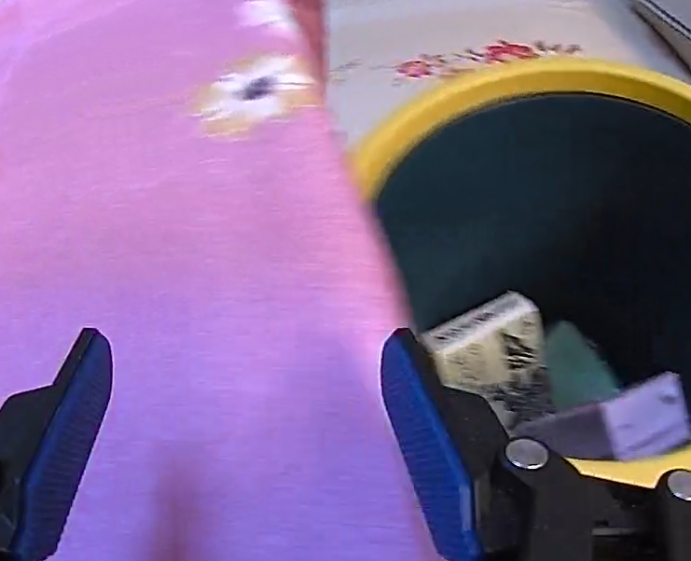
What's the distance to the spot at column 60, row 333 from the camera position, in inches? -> around 7.0 in
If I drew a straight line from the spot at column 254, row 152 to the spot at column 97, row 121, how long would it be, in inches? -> around 3.9 in
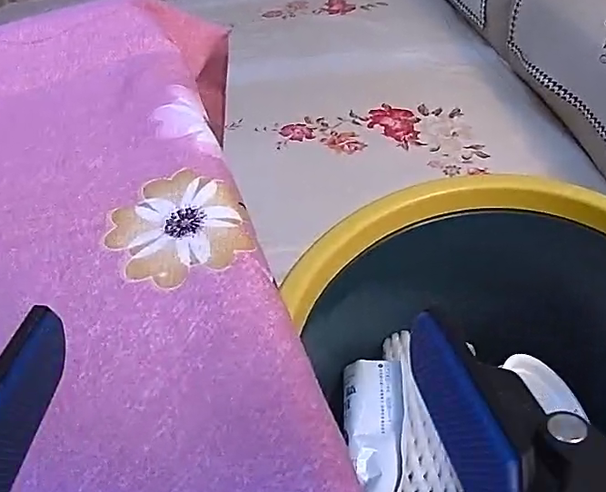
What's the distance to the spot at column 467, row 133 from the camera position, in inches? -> around 45.5 in
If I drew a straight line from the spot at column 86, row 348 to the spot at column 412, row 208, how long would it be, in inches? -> around 7.1 in
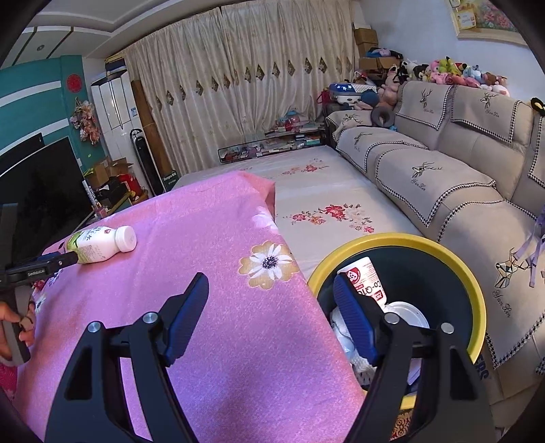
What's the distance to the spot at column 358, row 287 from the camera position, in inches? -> around 9.0 in
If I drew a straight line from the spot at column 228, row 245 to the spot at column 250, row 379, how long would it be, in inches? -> around 6.4 in
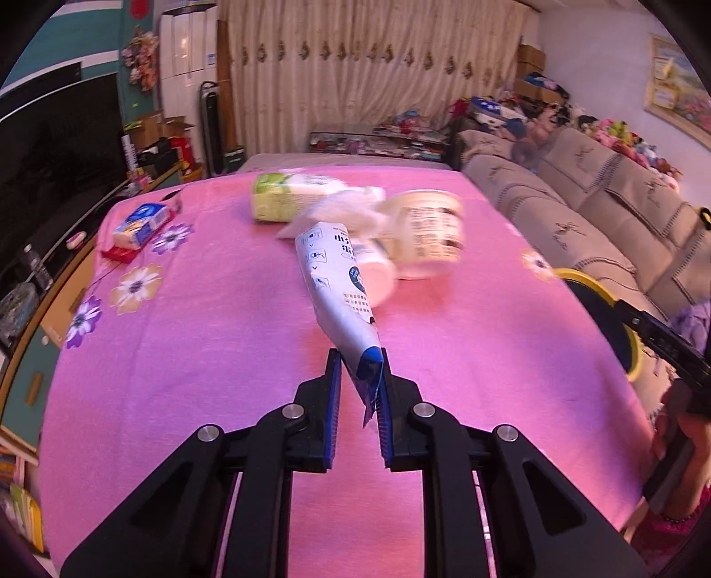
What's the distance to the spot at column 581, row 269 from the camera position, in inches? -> around 32.1 in
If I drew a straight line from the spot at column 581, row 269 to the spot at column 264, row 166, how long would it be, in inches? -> around 86.1 in
